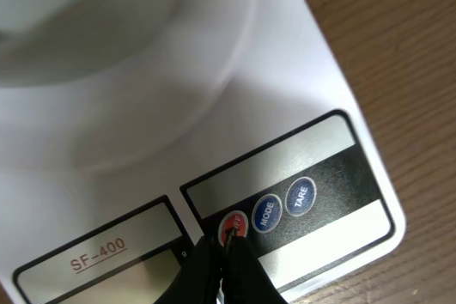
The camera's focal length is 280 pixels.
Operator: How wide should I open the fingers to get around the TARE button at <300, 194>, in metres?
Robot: I'd put it at 0.011 m.
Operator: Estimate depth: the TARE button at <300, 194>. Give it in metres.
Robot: Roughly 0.106 m.
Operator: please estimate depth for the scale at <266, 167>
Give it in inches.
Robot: Depth: 4.1 in.
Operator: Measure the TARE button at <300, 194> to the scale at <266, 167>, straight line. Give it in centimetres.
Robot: 1.7 cm
